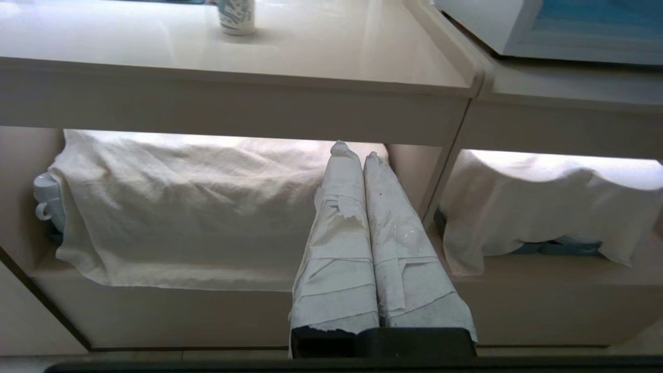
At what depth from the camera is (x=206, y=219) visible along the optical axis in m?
0.75

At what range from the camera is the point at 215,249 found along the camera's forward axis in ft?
2.55

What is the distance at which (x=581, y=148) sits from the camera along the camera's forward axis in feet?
1.80

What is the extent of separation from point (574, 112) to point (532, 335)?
84.5 centimetres

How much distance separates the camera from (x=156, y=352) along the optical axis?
986 mm

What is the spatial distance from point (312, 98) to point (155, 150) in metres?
0.48

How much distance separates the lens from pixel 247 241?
770 mm

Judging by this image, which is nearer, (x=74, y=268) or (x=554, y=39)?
(x=554, y=39)

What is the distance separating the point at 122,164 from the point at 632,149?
0.97 metres

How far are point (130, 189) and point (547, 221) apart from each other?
969 millimetres

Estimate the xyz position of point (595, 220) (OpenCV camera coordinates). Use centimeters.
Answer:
(63.7, 8.4, 81.3)

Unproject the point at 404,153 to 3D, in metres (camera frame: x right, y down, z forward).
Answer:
(0.155, -0.071, 0.736)

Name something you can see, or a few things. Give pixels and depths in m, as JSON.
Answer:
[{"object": "cloth", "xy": [181, 207], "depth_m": 0.740}]

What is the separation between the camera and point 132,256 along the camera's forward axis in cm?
76.2

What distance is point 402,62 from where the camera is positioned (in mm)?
506

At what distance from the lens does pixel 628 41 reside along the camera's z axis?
0.55 meters

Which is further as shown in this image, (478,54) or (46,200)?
(46,200)

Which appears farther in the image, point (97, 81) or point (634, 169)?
point (634, 169)
